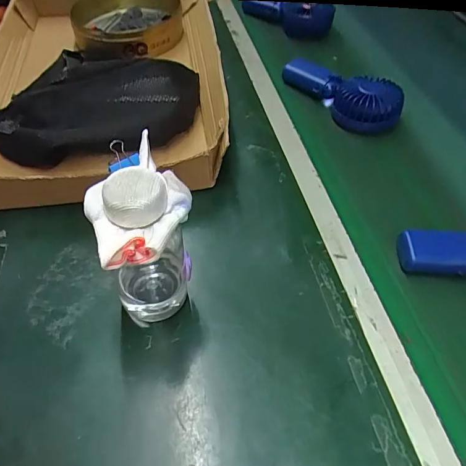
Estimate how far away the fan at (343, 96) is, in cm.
59.5
